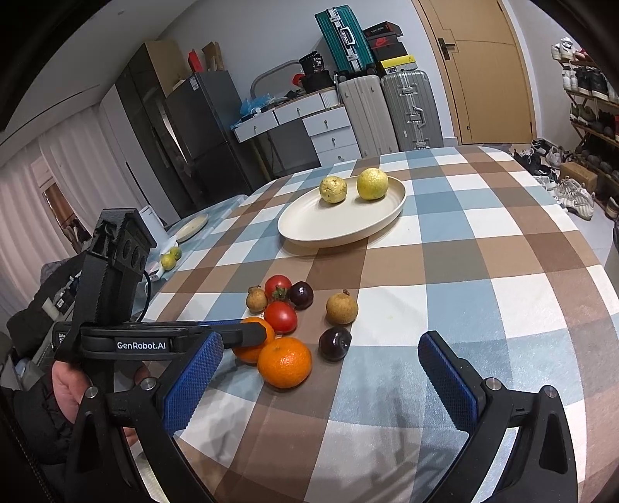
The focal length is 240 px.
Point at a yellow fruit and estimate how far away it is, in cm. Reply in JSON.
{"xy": [372, 182], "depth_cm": 33.1}
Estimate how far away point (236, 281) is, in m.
0.325
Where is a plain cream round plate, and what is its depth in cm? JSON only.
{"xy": [312, 222], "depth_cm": 37.0}
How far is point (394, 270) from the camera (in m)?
0.235
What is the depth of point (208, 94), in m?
1.508
